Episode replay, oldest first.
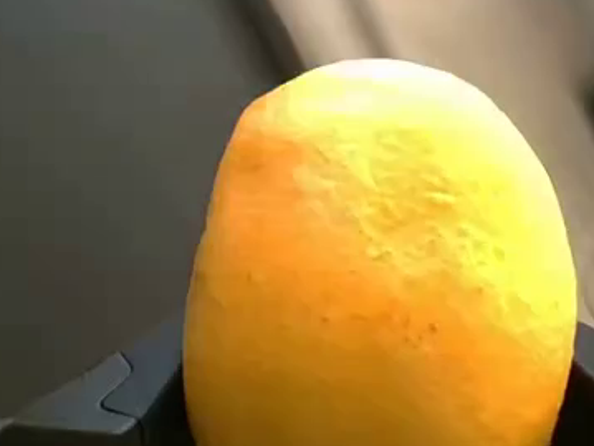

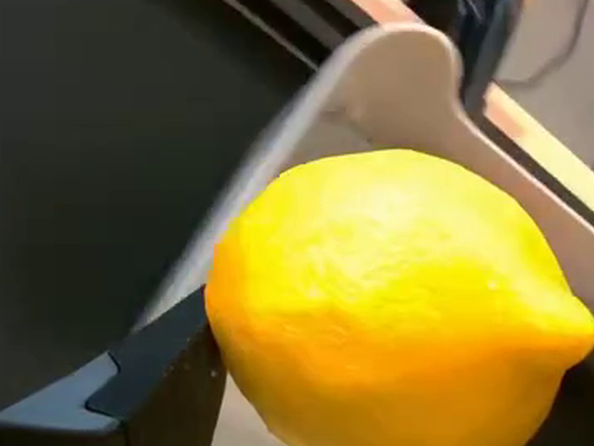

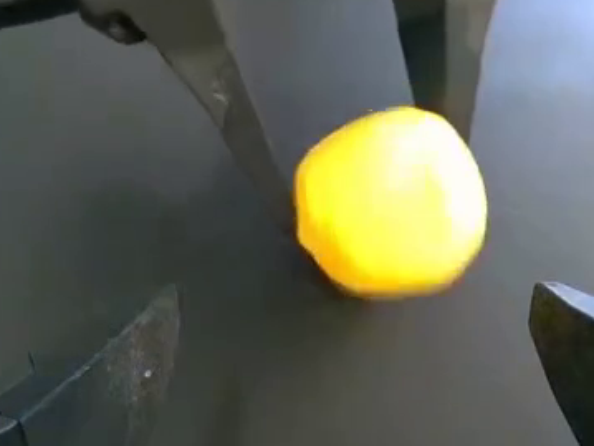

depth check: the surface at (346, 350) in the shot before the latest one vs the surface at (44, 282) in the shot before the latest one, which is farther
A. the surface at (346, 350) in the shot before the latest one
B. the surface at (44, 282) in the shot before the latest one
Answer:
B.
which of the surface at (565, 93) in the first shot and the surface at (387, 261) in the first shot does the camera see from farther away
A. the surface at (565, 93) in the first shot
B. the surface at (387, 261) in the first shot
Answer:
A.
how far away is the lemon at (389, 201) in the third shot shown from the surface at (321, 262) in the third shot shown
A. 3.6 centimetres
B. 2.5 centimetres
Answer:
B.
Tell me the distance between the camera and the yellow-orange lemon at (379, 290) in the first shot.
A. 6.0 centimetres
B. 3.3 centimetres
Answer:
A.
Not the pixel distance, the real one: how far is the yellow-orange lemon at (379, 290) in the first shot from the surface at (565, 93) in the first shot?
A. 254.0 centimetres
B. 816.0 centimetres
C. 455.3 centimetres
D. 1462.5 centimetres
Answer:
A.
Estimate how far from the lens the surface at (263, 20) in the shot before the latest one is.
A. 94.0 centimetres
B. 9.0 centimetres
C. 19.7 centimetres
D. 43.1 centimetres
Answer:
C.
